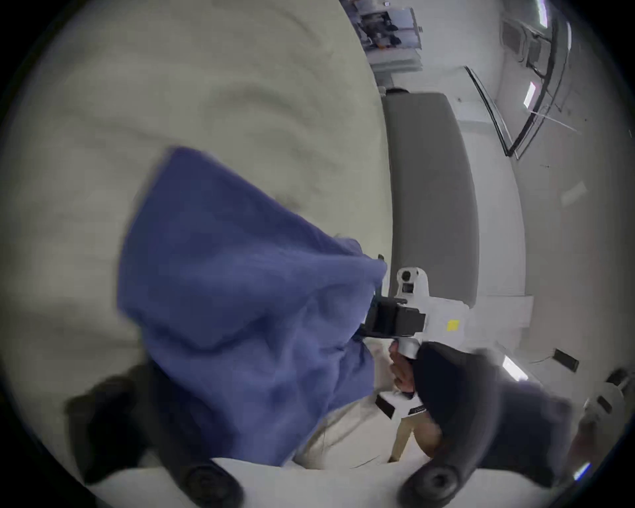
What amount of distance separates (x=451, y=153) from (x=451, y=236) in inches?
19.87

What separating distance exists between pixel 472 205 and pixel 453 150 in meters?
0.348

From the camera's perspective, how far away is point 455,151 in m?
0.802

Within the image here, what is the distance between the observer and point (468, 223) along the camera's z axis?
0.780 meters

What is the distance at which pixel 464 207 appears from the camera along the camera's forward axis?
788 mm

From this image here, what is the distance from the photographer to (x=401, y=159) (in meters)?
0.955

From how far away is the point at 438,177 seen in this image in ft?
2.807

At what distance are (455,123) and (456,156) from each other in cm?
27.7

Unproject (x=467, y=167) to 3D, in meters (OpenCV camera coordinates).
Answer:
(0.848, -0.495, 0.772)

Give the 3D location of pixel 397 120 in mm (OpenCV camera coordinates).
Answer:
(529, -894, 972)

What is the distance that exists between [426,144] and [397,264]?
0.754m

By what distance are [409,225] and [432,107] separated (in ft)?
2.920

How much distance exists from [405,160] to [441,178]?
231mm

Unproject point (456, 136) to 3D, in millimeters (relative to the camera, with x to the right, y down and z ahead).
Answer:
(848, -723, 793)

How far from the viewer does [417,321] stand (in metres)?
0.215

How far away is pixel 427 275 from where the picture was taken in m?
0.871

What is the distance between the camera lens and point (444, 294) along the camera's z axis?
826 mm

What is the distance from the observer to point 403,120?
95.3 centimetres
